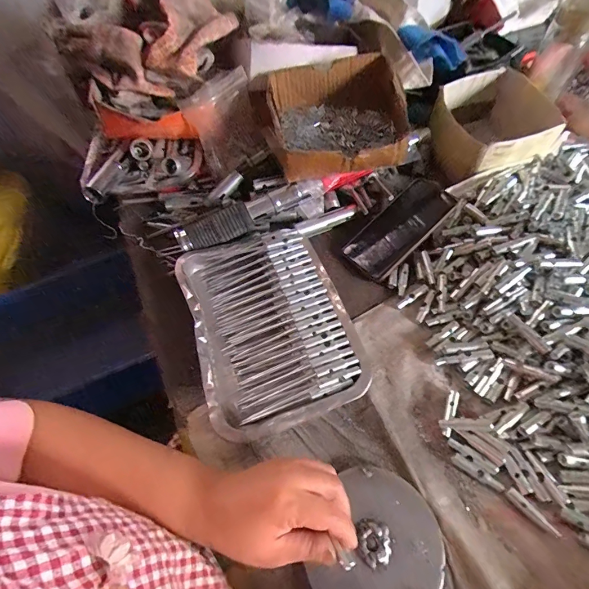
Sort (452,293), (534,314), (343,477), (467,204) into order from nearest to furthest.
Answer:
(343,477) < (534,314) < (452,293) < (467,204)

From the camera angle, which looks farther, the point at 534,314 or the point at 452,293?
the point at 452,293

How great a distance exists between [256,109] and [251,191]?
0.118 meters

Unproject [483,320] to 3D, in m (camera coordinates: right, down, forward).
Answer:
(0.228, 0.031, 0.433)

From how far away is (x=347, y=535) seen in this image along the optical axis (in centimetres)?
28.8

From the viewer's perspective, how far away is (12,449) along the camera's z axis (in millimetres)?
267

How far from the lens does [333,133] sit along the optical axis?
532 millimetres

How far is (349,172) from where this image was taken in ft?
1.603

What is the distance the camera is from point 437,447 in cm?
38.4

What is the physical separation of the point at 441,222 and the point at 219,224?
0.308 metres

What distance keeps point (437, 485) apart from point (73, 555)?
317 mm

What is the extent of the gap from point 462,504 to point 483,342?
0.573ft

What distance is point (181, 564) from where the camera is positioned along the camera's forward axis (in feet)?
0.846

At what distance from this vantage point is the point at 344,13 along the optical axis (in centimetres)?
53.1

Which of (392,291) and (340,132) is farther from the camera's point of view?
(340,132)

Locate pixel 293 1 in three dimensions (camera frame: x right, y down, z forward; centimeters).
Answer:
(-0.2, -43.1, 53.0)

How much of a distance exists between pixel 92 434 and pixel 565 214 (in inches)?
23.37

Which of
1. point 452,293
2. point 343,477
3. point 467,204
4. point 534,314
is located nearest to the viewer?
point 343,477

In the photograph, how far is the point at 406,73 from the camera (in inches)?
21.02

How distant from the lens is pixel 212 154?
21.89 inches

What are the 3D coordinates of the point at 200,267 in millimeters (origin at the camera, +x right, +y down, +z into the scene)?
(-126, -36, 486)

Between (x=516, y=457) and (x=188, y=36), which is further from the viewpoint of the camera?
(x=188, y=36)

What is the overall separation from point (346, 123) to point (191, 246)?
292 millimetres
